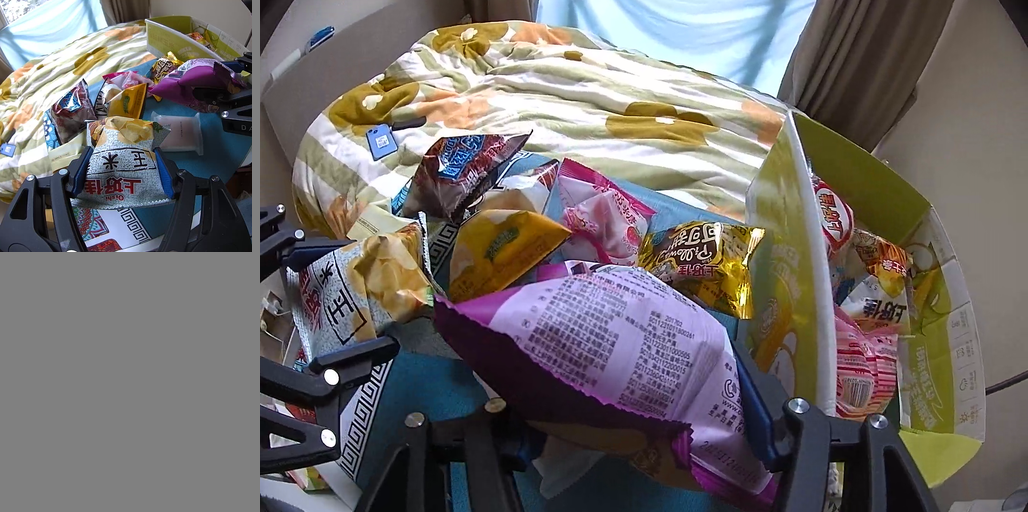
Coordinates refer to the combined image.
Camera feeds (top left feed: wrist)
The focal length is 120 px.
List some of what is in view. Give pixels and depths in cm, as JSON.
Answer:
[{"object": "grey-white Oishi chip bag", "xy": [123, 174], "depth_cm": 8.2}, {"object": "blue table mat", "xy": [210, 165], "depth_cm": 18.0}, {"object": "flat white packet", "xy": [179, 131], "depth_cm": 19.0}]

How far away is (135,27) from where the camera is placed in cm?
71.1

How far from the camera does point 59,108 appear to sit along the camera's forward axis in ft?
0.645

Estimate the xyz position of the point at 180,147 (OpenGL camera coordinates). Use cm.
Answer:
(9.4, -3.9, -19.1)

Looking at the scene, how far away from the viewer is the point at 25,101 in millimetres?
583

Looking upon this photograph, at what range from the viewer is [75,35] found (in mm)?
933

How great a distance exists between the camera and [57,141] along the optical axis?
24.2 cm

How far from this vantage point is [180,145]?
189mm

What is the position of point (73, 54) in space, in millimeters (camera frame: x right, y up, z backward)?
(-364, 494, -664)

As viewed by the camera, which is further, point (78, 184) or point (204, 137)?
point (204, 137)

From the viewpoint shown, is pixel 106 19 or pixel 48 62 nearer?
pixel 48 62

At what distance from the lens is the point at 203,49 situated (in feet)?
0.506

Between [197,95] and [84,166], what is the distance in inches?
5.42

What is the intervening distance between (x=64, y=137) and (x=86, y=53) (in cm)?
67.1

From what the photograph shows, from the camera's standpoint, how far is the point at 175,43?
0.691ft

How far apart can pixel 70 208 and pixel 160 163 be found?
2.82 inches

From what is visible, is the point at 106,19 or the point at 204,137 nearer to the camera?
the point at 204,137

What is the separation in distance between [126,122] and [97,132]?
34 millimetres
